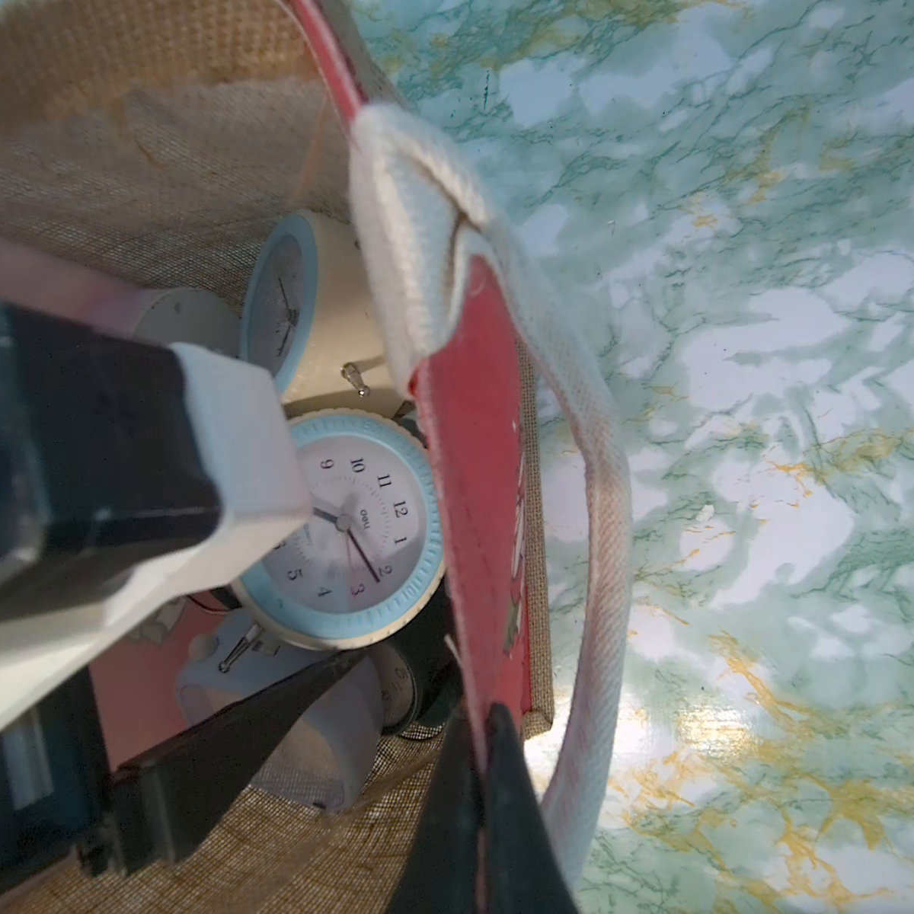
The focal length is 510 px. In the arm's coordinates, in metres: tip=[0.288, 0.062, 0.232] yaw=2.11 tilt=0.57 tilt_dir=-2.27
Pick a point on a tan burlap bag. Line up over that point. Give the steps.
Tan burlap bag: pixel (123, 135)
Spot straight below the gripper: (528, 566)
Gap right in the picture ≈ -0.107 m
Gap up in the picture ≈ 0.142 m
Picture right, in the arm's axes = (cos(yaw), sin(yaw)) = (cos(2.11), sin(2.11)) = (-0.513, 0.858)
Picture up, in the arm's axes = (-sin(yaw), cos(yaw)) = (-0.858, -0.513)
Move = gap right × picture right + gap up × picture up = -0.107 × (-0.513, 0.858) + 0.142 × (-0.858, -0.513) = (-0.067, -0.165) m
Target = tip + move = (0.288, 0.062) + (-0.067, -0.165) = (0.221, -0.103) m
Length of the move = √((-0.067)² + (-0.165)²) = 0.178 m
Lined up to begin with (within 0.02 m)? 0.178 ≥ 0.02, so no
